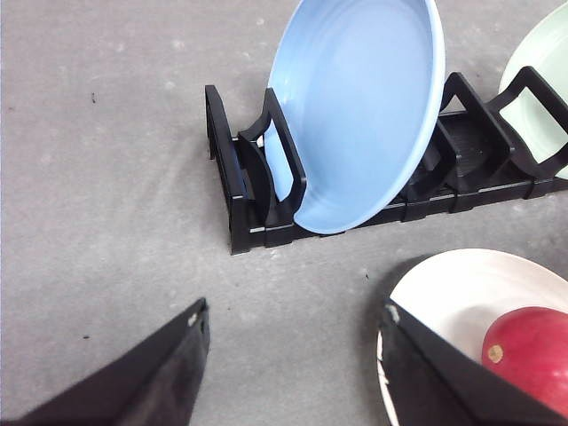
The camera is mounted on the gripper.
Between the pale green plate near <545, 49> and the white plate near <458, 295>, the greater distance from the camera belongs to the pale green plate.
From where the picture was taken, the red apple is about twenty-six centimetres away.
